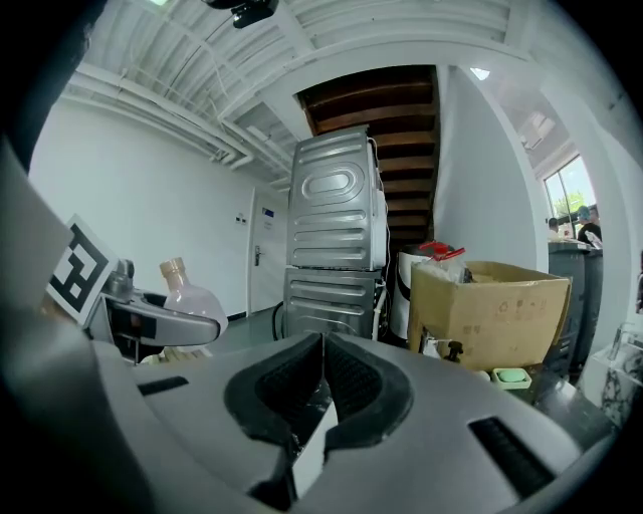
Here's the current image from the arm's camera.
What margin of depth does the spot at (262, 319) have over the bottle at (190, 298)? (in metres) 2.01
